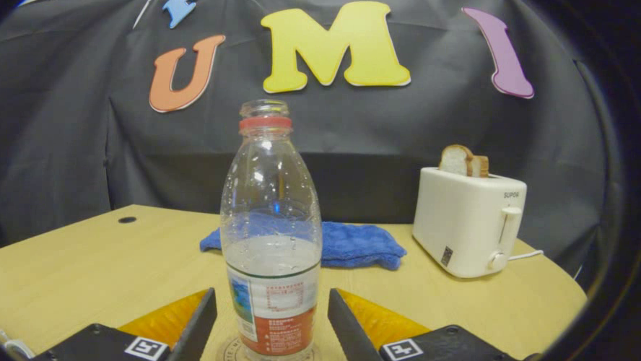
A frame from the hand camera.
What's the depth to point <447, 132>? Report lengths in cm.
It's about 44.1 centimeters away.
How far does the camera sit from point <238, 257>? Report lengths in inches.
Its depth is about 4.4 inches.
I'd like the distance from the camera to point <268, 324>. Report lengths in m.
Close to 0.113 meters.
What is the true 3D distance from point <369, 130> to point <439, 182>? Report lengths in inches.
Around 7.7 inches, point to point.
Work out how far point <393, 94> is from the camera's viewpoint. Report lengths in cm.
45.8 centimeters.
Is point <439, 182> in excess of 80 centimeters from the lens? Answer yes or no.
No
